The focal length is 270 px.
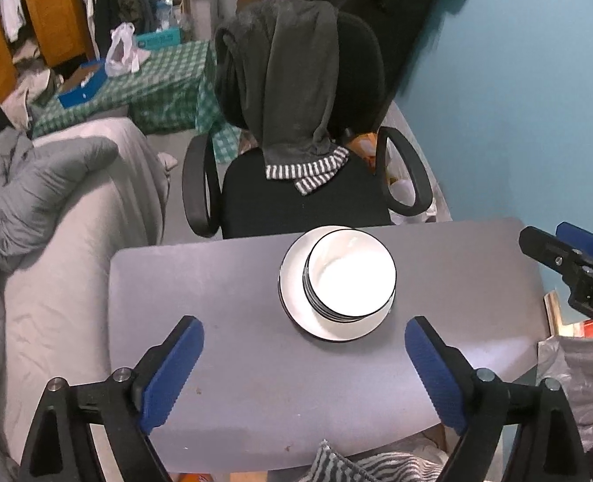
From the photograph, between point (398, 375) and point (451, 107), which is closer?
point (398, 375)

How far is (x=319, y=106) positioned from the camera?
693mm

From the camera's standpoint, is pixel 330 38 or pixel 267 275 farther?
pixel 330 38

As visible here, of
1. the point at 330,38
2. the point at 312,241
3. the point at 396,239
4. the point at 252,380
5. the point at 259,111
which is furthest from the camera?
the point at 259,111

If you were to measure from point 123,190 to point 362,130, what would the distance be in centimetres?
109.0

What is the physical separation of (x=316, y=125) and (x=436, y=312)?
59.6 cm

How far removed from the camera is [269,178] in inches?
29.60

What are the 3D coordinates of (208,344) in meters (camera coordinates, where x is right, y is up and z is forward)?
(-0.128, -0.149, 0.357)

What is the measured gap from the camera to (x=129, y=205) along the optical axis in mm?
848

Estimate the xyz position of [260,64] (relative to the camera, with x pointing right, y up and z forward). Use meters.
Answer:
(-0.091, 0.435, 0.561)

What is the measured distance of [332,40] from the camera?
1.771 feet

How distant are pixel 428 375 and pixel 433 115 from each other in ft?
3.41

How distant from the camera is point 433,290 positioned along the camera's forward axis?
1.423ft

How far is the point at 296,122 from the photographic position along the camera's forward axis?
722 mm

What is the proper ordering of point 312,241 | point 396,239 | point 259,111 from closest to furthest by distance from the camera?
point 312,241 < point 396,239 < point 259,111

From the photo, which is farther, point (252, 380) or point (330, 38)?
point (330, 38)

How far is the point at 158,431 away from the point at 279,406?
0.634ft

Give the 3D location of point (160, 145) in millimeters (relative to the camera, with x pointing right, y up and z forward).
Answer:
(-785, 546, 1340)

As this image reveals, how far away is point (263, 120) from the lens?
697mm

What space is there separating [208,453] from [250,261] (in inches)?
12.18

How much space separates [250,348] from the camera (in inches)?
14.30

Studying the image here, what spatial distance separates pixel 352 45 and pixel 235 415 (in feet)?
2.71

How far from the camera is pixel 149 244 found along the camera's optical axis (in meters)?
1.01
